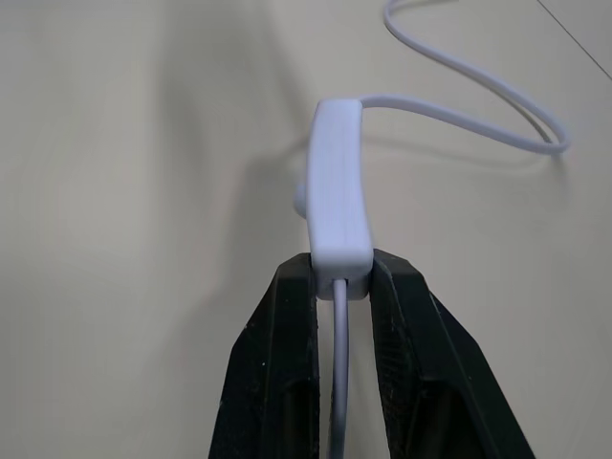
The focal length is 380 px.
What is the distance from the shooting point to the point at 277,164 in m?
0.181

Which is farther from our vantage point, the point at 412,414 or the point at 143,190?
the point at 143,190

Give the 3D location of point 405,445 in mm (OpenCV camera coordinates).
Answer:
(19, 38, 66)

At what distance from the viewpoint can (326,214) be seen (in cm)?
9.0

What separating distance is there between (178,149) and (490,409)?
6.58 inches

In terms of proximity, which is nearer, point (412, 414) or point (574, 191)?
point (412, 414)

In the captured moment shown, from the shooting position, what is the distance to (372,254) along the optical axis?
0.084 m

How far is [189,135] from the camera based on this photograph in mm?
188

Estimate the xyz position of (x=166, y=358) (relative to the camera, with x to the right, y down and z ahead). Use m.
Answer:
(-0.045, 0.044, 0.127)

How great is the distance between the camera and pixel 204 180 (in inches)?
6.83

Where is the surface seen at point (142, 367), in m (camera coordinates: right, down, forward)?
(-0.053, 0.046, 0.124)

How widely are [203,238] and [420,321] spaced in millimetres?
110

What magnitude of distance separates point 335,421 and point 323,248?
0.036 meters

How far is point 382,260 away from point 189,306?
0.083m

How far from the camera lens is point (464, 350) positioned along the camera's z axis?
0.210 ft

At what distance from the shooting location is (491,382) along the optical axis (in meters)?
0.061

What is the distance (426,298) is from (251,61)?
0.200 metres

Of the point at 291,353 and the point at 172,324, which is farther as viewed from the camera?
the point at 172,324

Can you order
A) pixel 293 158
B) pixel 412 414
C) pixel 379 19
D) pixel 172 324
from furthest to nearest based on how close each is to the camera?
pixel 379 19 > pixel 293 158 > pixel 172 324 > pixel 412 414

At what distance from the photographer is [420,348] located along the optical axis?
6.3 cm

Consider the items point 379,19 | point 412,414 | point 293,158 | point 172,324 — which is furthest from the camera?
point 379,19

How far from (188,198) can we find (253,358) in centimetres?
11.6

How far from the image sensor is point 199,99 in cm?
20.4
